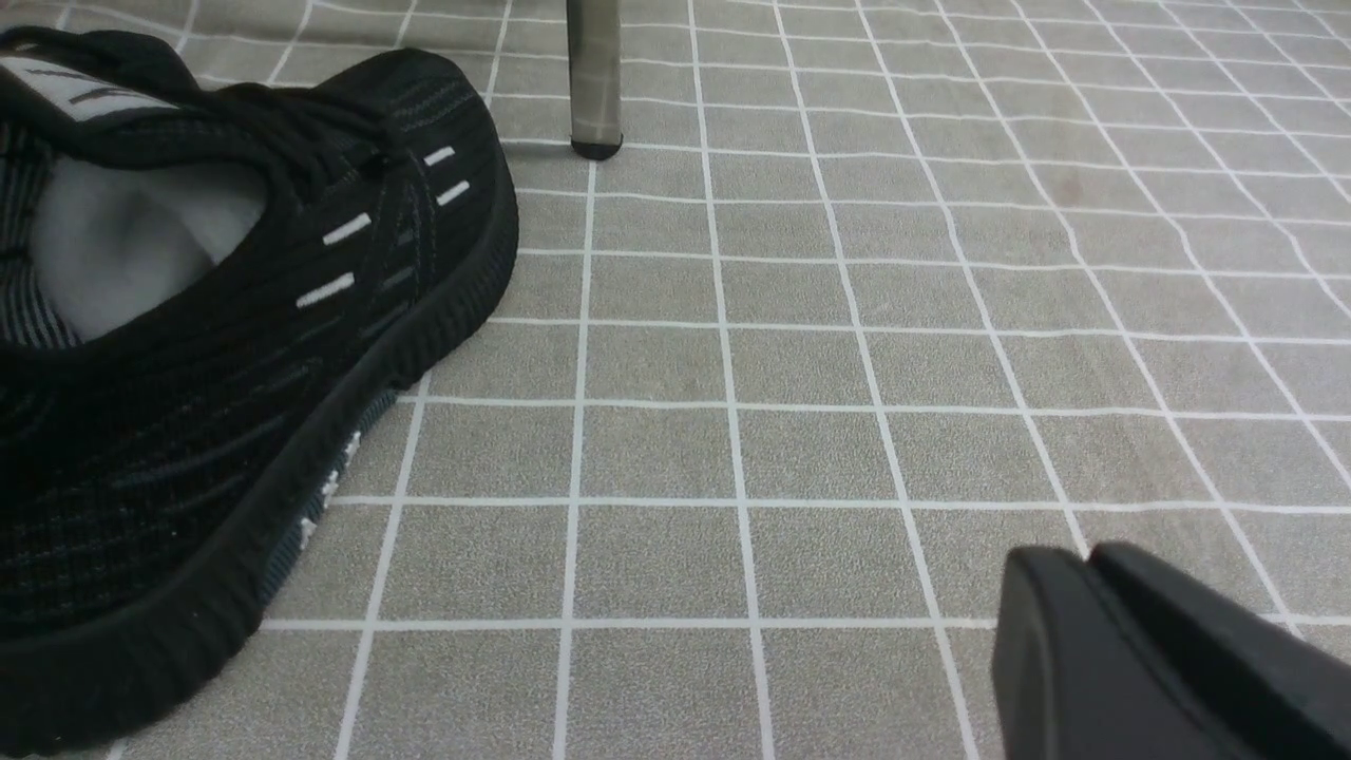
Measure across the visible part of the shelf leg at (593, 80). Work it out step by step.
Physical span ≈ 2.0 cm
Endpoints: (569, 81), (620, 79)
Apparent span = √((620 - 569)² + (81 - 79)²) = 51 px
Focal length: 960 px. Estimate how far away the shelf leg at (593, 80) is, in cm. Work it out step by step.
Depth = focal length · physical span / apparent span = 960 · 2.0 / 51 = 37.6 cm
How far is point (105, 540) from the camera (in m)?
0.20
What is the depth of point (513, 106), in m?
0.43
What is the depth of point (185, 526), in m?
0.21
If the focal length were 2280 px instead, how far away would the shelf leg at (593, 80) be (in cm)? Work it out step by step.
Depth = focal length · physical span / apparent span = 2280 · 2.0 / 51 = 89.4 cm
